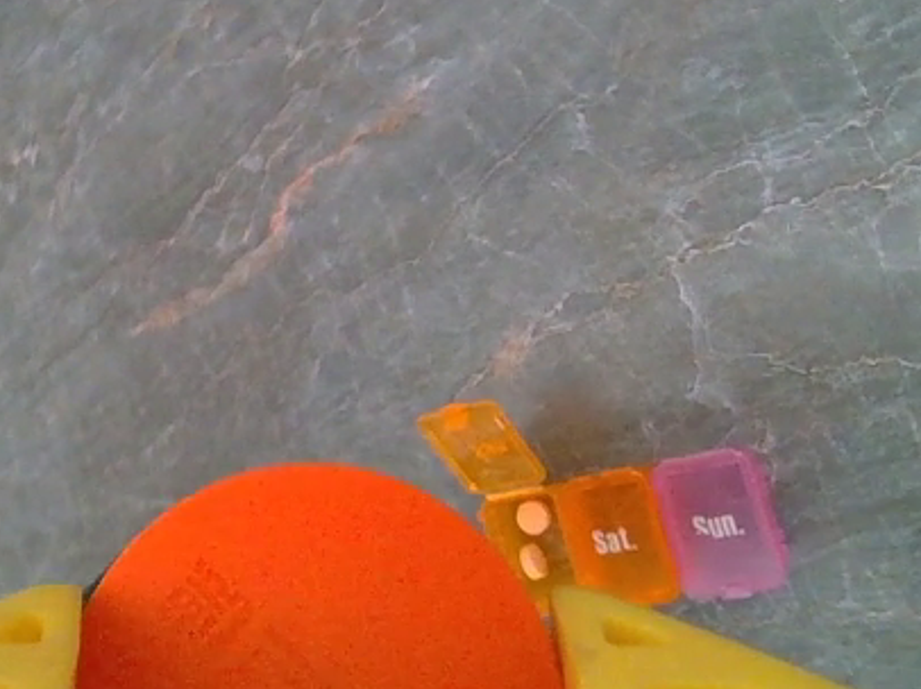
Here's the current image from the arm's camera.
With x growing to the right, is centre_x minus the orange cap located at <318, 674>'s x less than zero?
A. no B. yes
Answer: A. no
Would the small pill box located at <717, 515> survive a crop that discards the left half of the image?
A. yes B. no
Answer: A. yes
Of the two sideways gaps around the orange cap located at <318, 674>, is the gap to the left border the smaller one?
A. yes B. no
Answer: A. yes
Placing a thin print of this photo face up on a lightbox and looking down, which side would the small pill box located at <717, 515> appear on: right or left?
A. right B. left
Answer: A. right
